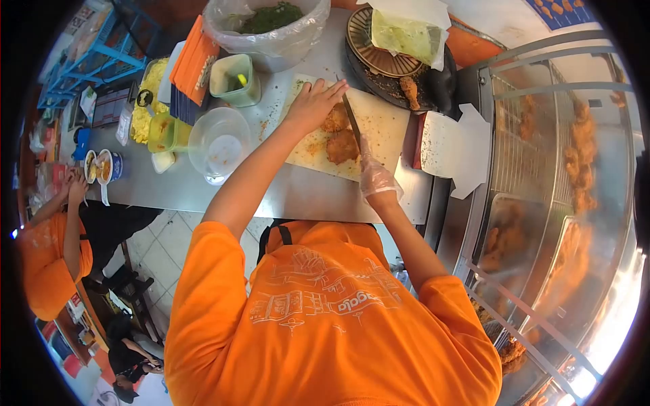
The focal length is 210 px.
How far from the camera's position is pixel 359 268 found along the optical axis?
37.7cm

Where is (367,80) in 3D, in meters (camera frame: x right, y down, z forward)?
(0.092, -0.319, 0.468)

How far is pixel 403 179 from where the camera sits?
1.943ft

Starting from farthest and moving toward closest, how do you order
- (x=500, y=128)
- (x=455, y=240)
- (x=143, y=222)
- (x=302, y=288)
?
(x=143, y=222) > (x=455, y=240) > (x=500, y=128) > (x=302, y=288)

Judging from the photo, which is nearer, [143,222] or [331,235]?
[331,235]

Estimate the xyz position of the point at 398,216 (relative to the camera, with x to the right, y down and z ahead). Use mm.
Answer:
(139, 26, 427)

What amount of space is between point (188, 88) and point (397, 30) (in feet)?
1.770

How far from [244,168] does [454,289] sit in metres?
0.444

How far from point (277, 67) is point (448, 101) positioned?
1.593ft

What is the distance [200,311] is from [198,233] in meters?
0.116

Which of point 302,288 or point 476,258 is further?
point 476,258

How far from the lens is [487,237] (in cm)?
43.6

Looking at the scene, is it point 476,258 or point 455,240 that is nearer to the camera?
point 476,258

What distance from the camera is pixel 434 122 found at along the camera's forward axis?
56.1cm

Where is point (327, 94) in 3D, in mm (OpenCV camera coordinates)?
(-12, -254, 436)

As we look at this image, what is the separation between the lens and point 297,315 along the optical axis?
9.10 inches

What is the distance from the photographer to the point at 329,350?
18.3cm

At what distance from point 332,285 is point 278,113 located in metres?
0.442

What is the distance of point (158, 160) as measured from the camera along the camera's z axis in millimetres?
439

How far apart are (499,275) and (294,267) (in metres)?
0.585

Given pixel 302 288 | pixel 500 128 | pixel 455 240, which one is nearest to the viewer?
pixel 302 288

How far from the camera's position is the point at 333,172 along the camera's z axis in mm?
552

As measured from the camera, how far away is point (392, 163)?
561 millimetres
